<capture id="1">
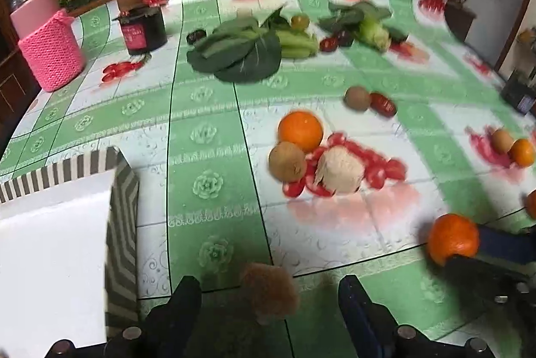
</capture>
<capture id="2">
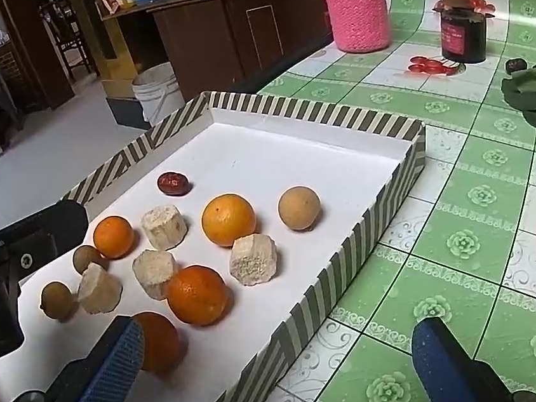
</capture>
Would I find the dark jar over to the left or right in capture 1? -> left
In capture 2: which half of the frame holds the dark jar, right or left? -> right
